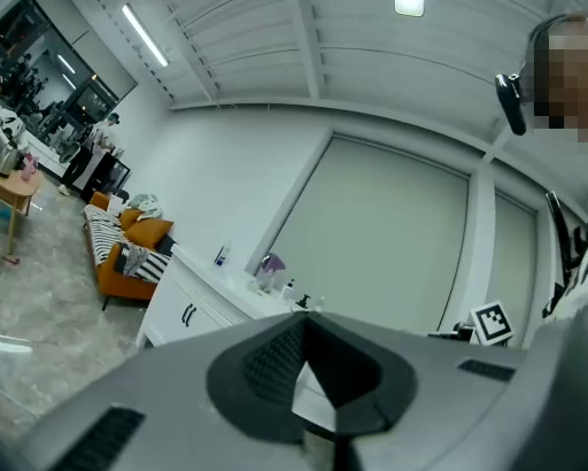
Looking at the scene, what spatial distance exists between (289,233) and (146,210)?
1.742 meters

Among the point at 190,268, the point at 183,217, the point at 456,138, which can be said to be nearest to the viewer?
the point at 190,268

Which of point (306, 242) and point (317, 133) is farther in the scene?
point (317, 133)

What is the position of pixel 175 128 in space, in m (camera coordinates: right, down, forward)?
(-2.420, -2.107, 2.768)

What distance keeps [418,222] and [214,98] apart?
11.197 ft

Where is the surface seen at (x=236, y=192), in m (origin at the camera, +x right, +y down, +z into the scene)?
(-0.578, -0.422, 1.653)

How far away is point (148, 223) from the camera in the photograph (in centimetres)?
160.7

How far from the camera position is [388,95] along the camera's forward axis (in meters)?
1.285

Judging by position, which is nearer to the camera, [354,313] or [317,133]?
[354,313]

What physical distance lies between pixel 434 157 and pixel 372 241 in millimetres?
1126

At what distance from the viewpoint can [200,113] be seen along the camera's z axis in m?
2.658

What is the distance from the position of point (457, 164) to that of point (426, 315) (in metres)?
1.466

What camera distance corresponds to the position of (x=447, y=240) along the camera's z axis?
115.1 cm

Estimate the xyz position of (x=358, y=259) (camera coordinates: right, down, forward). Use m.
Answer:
(0.517, 0.193, 1.324)

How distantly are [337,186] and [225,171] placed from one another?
4.013 ft

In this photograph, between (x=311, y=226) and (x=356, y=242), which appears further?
(x=311, y=226)

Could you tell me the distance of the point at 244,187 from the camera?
1.643 m

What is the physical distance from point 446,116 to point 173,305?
264.0 cm

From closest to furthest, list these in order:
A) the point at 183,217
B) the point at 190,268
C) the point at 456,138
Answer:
1. the point at 190,268
2. the point at 456,138
3. the point at 183,217

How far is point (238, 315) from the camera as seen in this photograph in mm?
764

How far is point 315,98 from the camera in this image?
1567mm

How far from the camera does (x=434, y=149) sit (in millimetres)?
1259

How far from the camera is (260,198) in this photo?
1.547 meters
